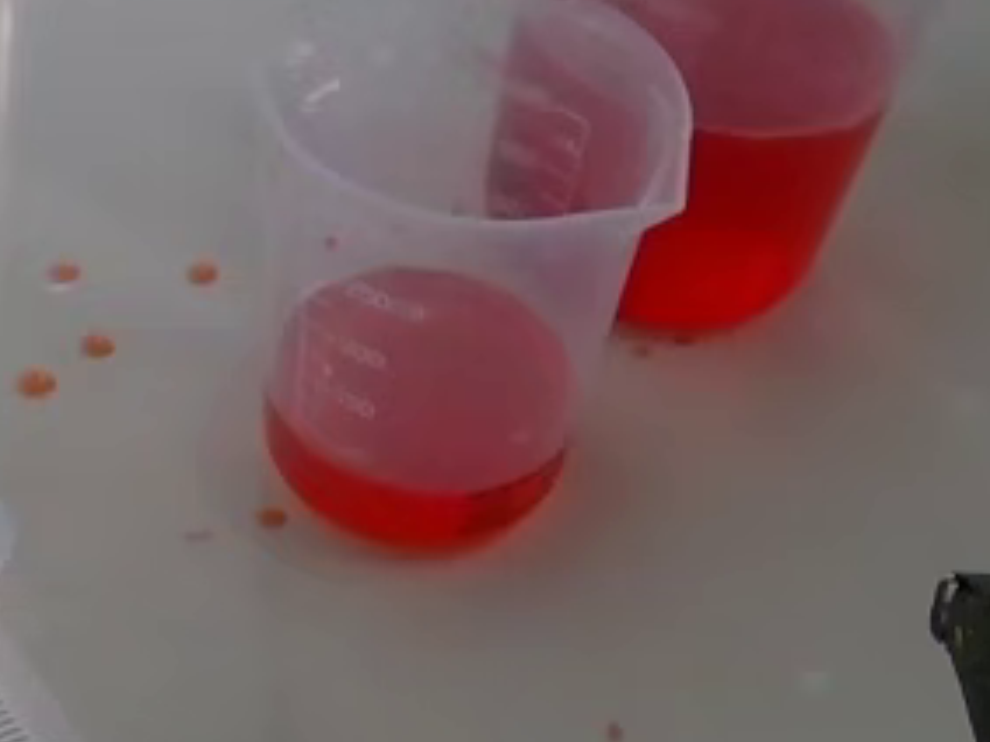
(1) depth from camera for the little red liquid at pixel column 421, row 383
Solution: 25.2 centimetres from the camera.
(2) Let's figure out how wide the little red liquid at pixel column 421, row 383 is.
Solution: My estimate is 5.9 centimetres.
